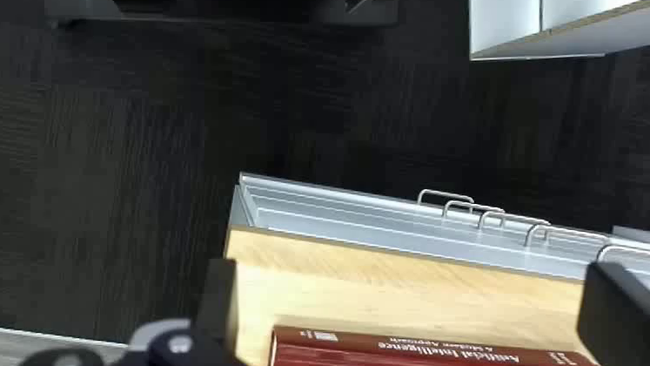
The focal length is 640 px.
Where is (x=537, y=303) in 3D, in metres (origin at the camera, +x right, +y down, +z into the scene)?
(0.163, 0.093, 0.496)

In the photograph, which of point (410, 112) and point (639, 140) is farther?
point (639, 140)

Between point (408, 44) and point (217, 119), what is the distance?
16.84 inches

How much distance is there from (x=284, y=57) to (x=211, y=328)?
1.228 m

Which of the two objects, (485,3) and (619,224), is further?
(619,224)

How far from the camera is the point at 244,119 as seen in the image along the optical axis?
51.61 inches

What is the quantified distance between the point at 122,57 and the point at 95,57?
0.170 feet

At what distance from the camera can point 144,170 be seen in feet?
4.207

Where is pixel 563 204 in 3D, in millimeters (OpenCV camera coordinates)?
(527, 49, 1446)

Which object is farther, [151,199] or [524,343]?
[151,199]

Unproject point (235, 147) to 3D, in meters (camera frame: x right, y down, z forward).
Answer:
(-0.186, -0.072, 1.311)

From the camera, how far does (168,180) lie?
1292mm

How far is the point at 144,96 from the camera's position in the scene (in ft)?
4.176

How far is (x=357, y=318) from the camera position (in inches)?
18.63

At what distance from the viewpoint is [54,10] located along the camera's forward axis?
1161 mm

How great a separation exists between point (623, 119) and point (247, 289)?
124.7 cm

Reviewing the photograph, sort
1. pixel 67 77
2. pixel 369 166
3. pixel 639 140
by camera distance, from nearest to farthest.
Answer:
pixel 67 77 < pixel 369 166 < pixel 639 140

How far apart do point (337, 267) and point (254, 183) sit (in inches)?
24.06

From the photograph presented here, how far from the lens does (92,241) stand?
1.273 metres

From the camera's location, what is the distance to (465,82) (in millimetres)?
1387

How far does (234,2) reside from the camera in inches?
49.12

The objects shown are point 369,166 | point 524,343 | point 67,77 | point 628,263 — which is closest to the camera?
point 524,343
